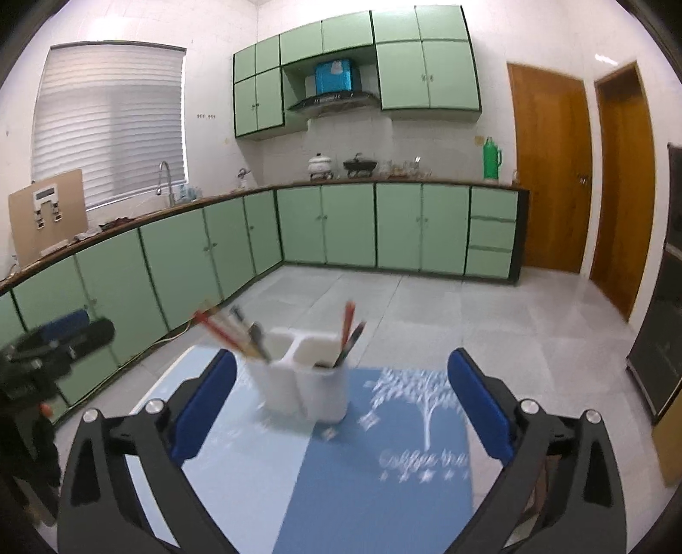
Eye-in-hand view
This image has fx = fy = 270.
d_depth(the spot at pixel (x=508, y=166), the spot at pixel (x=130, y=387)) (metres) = 0.92
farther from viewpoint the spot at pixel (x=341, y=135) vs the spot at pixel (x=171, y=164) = spot at pixel (x=341, y=135)
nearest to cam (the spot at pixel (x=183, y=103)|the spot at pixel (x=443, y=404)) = spot at pixel (x=443, y=404)
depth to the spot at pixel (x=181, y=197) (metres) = 1.90
